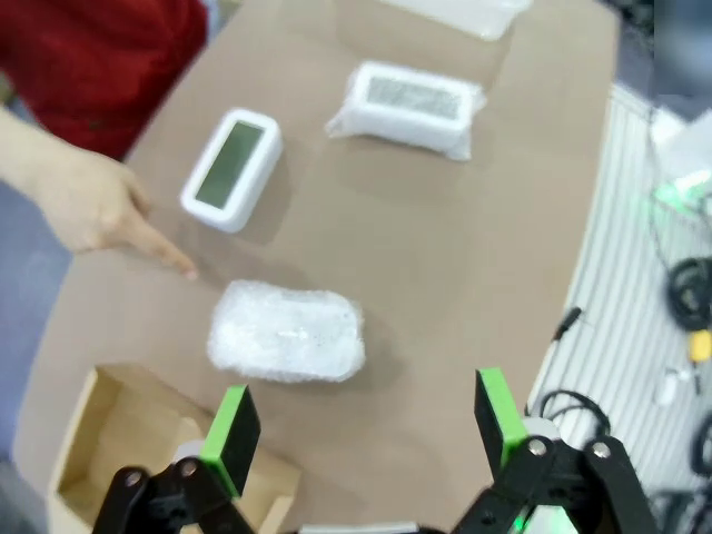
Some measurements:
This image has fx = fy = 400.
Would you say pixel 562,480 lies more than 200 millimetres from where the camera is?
No.
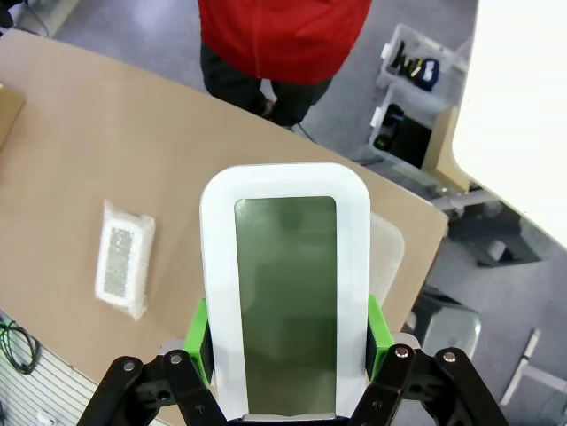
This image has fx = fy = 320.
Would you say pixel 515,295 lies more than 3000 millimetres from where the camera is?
No.
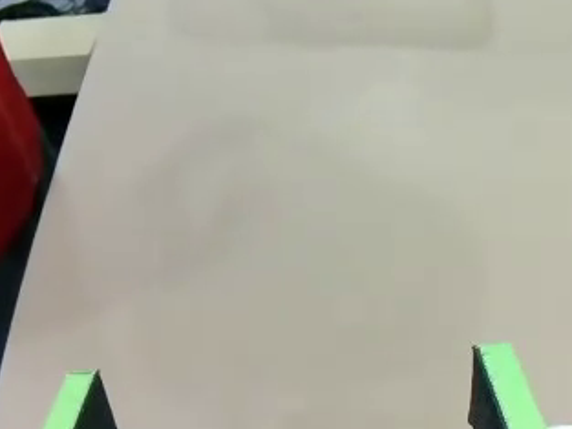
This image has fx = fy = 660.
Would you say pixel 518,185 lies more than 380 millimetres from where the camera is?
Yes.
